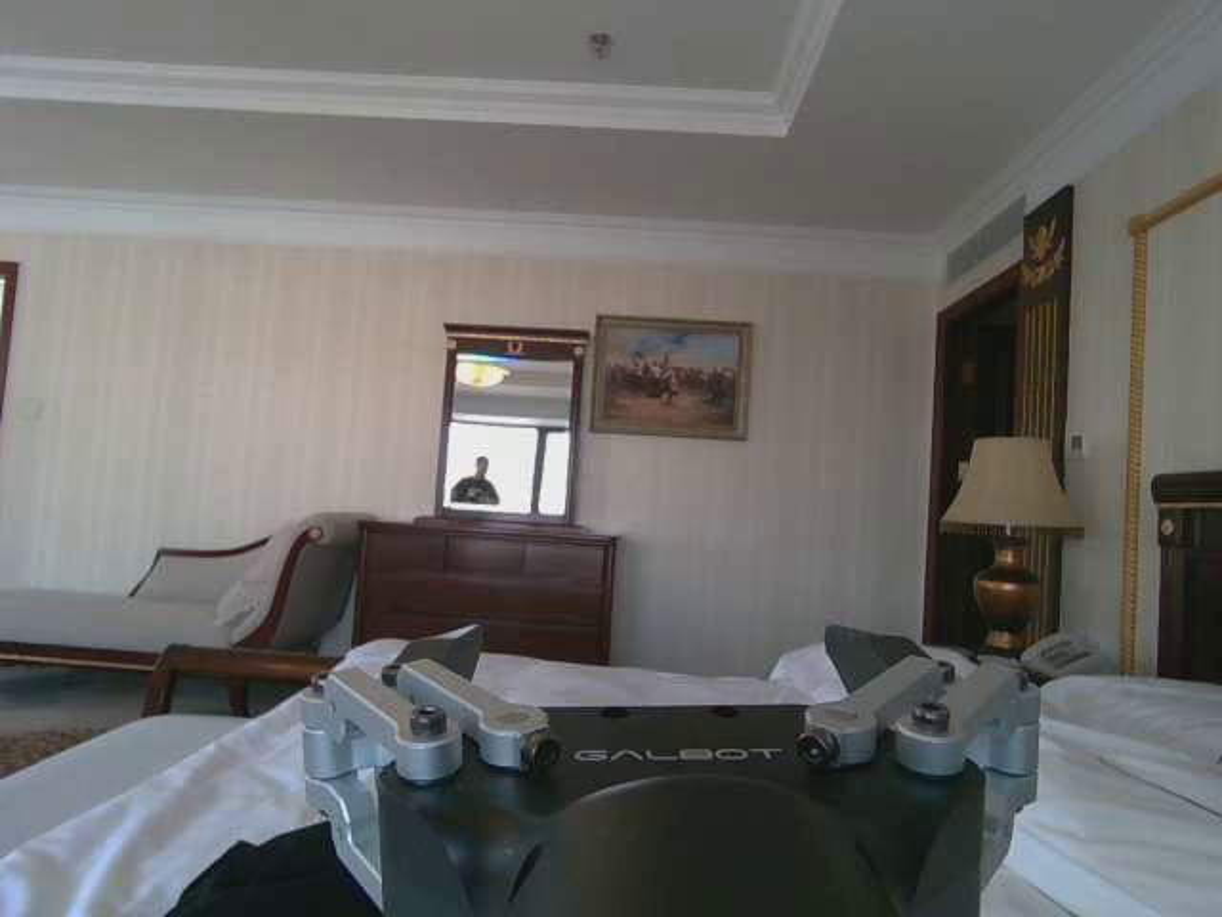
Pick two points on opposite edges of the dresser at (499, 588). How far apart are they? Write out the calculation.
Actual size ≈ 114.8 cm
Endpoints: (357, 577), (612, 597)
Size in the image = sqrt((612 - 357)^2 + (597 - 577)^2) = 256 px
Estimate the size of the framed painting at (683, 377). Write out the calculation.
Actual size ≈ 78.2 cm
Endpoints: (595, 373), (747, 381)
Size in the image = sqrt((747 - 595)^2 + (381 - 373)^2) = 152 px
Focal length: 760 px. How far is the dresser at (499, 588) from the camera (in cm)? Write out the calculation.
Distance = focal length * actual size / size in the image = 760 * 114.8 / 256 = 340.8 cm
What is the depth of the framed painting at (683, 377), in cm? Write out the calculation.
Distance = focal length * actual size / size in the image = 760 * 78.2 / 152 = 391.0 cm
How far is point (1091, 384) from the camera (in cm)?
248.8
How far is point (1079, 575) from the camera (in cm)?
247.2
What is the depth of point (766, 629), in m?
3.79
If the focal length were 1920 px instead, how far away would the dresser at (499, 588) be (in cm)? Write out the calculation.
Distance = focal length * actual size / size in the image = 1920 * 114.8 / 256 = 861.0 cm
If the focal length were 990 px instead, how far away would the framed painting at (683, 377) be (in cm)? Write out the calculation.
Distance = focal length * actual size / size in the image = 990 * 78.2 / 152 = 509.3 cm
